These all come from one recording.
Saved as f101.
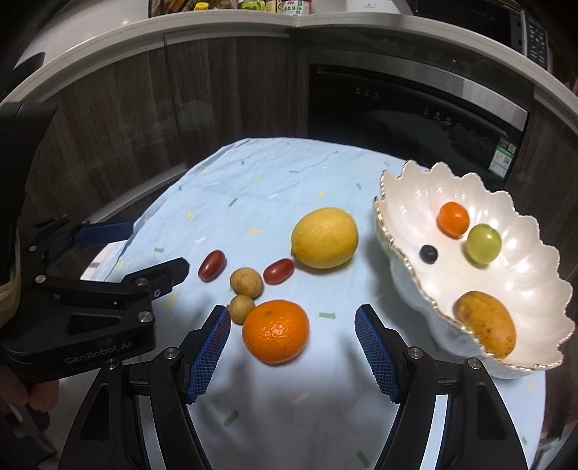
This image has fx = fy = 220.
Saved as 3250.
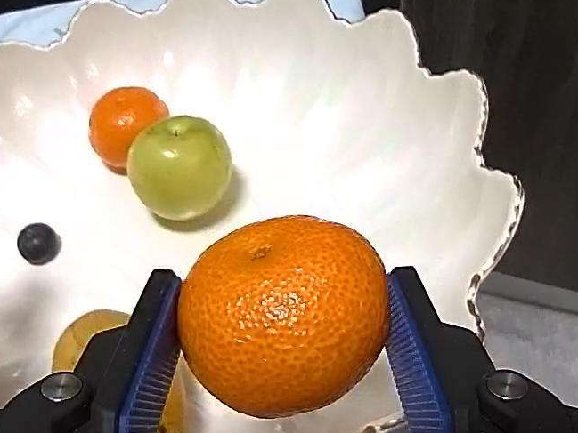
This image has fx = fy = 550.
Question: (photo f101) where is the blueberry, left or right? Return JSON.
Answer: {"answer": "right"}

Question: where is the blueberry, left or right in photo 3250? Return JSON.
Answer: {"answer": "left"}

